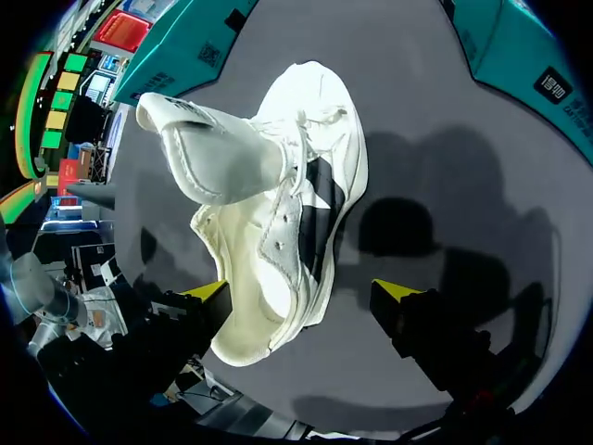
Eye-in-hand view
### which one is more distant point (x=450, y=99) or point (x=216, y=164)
Point (x=450, y=99) lies farther out.

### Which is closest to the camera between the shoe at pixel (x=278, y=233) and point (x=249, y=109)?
It's the shoe at pixel (x=278, y=233).

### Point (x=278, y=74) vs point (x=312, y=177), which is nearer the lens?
It looks like point (x=312, y=177) is nearer.

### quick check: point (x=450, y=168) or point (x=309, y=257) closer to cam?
Should be point (x=309, y=257).

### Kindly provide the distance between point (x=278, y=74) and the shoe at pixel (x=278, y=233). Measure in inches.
I'd say 9.2 inches.

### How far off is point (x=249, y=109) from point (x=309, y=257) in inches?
It's about 8.8 inches.

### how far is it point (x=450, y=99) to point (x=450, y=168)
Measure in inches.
Roughly 3.2 inches.

